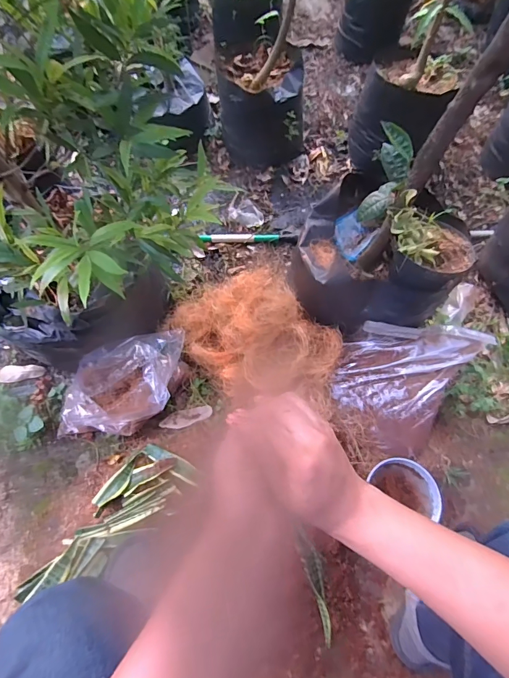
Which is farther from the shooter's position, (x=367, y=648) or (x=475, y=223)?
(x=475, y=223)

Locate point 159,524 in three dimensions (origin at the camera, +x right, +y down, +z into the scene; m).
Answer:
(-0.196, 0.381, 0.789)

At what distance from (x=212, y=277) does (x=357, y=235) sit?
0.403 m

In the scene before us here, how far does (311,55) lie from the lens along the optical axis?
1.499 m

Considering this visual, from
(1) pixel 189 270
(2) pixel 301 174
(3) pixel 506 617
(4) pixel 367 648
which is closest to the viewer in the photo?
(3) pixel 506 617

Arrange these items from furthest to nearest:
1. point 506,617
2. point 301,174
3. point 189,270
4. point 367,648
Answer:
point 301,174 → point 189,270 → point 367,648 → point 506,617

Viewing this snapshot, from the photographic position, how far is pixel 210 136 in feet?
4.112

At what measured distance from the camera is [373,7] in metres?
1.320

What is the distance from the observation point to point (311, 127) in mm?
1320

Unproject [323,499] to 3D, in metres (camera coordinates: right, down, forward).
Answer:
(0.058, 0.136, 0.324)

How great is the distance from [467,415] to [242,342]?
54.7 centimetres

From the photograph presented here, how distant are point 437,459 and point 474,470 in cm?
7.8

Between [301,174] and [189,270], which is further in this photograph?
[301,174]

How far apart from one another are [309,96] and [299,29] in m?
0.446

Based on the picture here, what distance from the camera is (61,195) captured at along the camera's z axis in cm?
87.6

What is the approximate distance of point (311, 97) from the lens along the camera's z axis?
1.376m

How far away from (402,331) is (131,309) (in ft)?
1.854

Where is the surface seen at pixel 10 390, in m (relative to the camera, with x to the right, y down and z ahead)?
(-0.579, 0.122, 0.912)

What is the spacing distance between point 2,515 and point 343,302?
2.679 feet

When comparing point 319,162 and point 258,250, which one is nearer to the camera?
point 258,250

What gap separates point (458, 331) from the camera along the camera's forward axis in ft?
2.693

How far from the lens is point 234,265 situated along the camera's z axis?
3.578 feet

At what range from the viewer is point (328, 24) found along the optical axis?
155.9 cm
